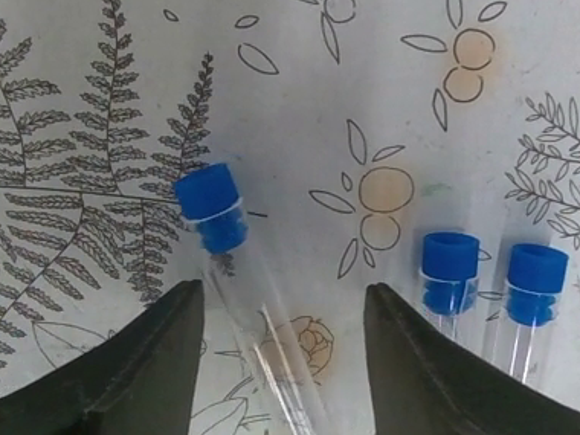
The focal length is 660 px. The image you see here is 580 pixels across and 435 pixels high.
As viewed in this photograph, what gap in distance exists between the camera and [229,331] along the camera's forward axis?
15.5cm

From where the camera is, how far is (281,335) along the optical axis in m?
0.157

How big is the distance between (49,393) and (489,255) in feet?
0.355

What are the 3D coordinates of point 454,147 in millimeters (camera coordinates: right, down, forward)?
(38, -16, 150)

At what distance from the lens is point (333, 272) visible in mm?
154

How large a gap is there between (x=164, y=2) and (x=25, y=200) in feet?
0.172

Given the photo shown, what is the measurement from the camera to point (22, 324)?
0.150 meters

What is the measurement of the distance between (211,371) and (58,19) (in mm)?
86

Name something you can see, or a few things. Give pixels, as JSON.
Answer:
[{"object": "clear blue-capped tube", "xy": [260, 325]}]

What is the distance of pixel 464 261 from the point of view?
0.474ft

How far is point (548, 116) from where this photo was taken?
15.1cm

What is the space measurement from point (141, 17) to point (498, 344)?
11.4cm

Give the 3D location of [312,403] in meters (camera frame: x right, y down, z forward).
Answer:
(0.006, 0.046, 0.162)

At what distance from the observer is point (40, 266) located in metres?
0.147

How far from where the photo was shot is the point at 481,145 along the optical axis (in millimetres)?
151
